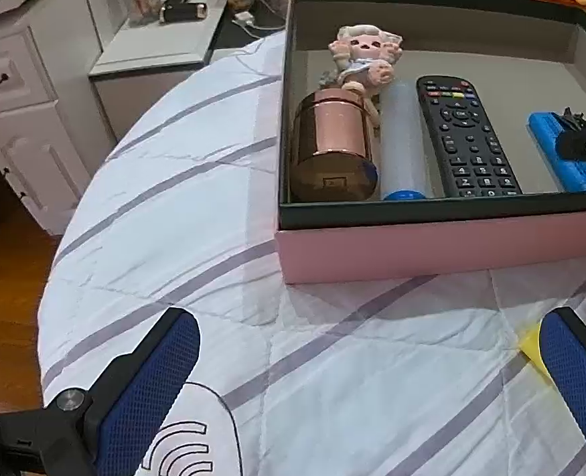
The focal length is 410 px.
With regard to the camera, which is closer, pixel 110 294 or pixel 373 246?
pixel 373 246

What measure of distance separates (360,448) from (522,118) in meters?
0.254

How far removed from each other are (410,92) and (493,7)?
150 millimetres

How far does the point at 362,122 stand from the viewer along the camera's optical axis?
21.1cm

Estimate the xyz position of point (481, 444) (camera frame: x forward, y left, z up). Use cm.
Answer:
(15.2, -7.8, -9.4)

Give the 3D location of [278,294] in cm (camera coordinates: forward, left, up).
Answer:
(20.3, 0.7, -2.8)

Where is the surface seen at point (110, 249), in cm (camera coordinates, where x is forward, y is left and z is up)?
(22.2, 10.6, -0.9)

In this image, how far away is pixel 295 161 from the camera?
202 millimetres

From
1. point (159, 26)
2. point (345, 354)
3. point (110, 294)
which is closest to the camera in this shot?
point (345, 354)

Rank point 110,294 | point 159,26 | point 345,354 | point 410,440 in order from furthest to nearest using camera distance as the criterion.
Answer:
point 159,26
point 110,294
point 345,354
point 410,440

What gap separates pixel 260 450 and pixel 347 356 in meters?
0.059

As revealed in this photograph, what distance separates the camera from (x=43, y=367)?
7.35 inches

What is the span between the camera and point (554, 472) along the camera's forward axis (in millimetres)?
138

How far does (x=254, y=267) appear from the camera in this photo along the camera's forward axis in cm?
21.2

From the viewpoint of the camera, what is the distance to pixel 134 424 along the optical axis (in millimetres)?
81

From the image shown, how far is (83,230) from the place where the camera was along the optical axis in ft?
0.764

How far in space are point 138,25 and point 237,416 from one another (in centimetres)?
106.5

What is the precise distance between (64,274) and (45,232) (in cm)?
112.1

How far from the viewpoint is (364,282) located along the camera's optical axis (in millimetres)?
204

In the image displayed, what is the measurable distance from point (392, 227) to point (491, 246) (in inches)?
2.20

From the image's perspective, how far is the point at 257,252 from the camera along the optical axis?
0.217m

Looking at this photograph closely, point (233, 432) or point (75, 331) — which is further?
point (75, 331)

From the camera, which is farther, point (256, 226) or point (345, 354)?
point (256, 226)
